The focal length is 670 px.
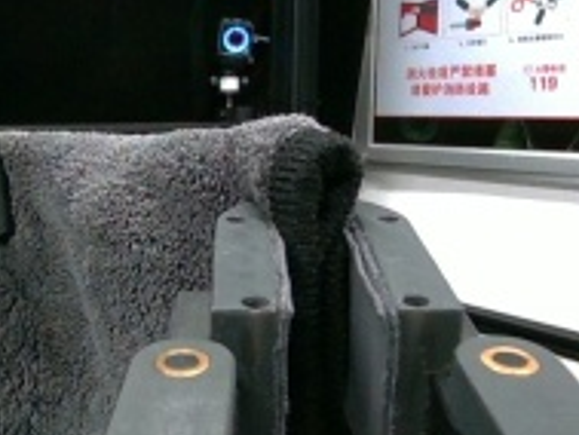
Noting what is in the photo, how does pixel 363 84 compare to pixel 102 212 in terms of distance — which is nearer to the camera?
pixel 102 212

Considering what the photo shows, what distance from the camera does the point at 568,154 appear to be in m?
1.323

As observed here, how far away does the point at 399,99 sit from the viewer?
5.119 feet

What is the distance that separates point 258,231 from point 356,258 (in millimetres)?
14

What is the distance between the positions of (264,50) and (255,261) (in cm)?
141.1

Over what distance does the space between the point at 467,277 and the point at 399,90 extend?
45.2 centimetres

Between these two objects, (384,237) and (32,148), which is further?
(32,148)

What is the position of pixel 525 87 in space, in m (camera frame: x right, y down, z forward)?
(0.472, -0.262, 1.365)

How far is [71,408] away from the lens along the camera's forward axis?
0.557 feet

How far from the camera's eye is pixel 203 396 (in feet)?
0.206

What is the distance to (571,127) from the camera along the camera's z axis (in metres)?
1.316

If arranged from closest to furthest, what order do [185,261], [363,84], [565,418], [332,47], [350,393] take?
[565,418], [350,393], [185,261], [332,47], [363,84]

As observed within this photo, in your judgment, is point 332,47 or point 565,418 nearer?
point 565,418

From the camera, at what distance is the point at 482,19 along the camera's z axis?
1403mm

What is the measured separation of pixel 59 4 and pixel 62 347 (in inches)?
44.30

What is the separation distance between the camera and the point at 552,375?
0.232 ft

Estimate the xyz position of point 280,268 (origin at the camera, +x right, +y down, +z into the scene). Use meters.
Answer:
(-0.001, 0.007, 0.087)

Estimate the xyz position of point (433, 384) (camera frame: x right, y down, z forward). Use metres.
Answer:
(0.017, 0.020, 0.081)

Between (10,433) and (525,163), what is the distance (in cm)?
132.8

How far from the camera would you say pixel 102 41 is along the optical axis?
48.38 inches

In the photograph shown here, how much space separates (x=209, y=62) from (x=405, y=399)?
139.3cm

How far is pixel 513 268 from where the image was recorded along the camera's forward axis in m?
1.432

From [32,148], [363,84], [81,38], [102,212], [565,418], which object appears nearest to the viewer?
[565,418]
